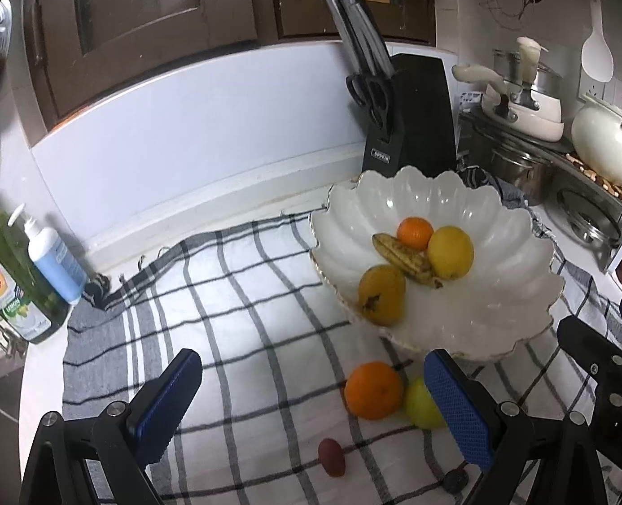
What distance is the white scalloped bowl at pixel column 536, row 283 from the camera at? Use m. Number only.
0.229
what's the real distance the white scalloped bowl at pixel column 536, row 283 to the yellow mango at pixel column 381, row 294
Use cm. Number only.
18.8
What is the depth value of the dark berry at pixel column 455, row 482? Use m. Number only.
0.134
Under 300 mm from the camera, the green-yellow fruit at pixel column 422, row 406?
yep
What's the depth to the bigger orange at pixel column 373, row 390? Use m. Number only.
0.183
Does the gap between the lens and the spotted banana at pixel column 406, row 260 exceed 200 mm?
yep
